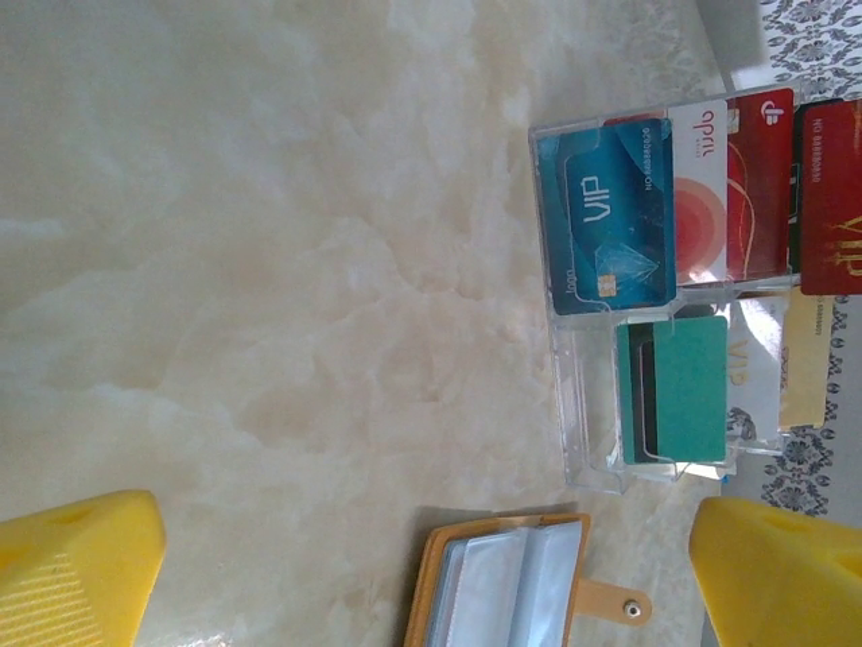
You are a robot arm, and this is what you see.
1. Before I pick it up, is the blue card seen at (606,178) wider than 0.03 m? (Y/N)
Y
